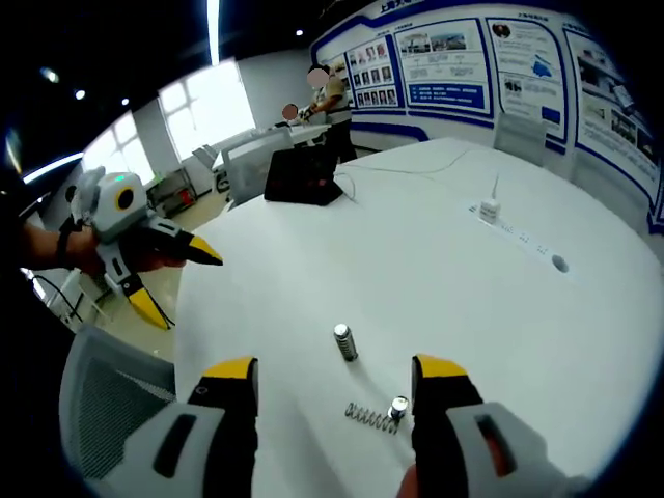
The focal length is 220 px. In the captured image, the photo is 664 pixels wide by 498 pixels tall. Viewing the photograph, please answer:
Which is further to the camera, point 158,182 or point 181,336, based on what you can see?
point 158,182

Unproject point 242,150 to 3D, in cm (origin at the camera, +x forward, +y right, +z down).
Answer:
(112.6, -56.7, -64.4)

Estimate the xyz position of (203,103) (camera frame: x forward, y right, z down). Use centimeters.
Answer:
(277.3, -248.1, -289.7)

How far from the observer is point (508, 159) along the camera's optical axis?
0.580m

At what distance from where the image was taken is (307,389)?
7.61 inches

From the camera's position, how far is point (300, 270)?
336 mm

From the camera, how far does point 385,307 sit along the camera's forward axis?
25.3 centimetres

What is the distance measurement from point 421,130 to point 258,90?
3.163 metres

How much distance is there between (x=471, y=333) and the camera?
198mm

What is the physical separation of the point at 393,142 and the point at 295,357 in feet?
10.533

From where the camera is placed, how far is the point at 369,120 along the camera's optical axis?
291.6 centimetres

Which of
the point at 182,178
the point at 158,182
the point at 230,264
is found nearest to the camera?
the point at 230,264

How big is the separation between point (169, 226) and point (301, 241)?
234mm

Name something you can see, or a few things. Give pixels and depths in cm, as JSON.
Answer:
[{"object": "loose silver spring", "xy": [369, 417], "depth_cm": 16.0}]

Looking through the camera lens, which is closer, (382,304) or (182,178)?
(382,304)

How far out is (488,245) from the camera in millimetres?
289

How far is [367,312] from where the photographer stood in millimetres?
254

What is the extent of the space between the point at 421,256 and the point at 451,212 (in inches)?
5.81
